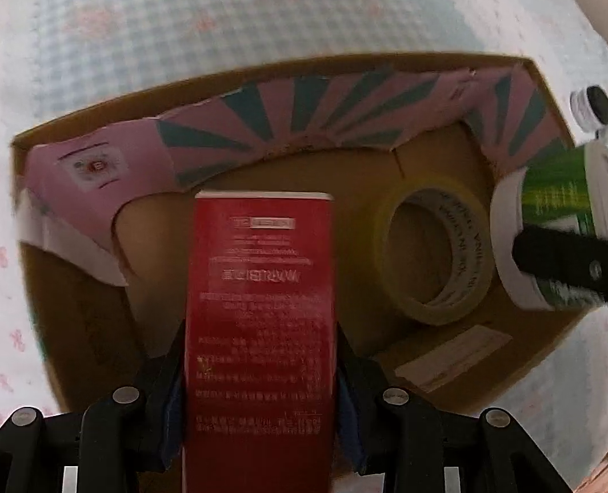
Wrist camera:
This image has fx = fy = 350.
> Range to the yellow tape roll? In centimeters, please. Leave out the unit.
24.9
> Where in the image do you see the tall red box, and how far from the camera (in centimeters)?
(x=260, y=338), 8.2 centimetres
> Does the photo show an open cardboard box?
Yes
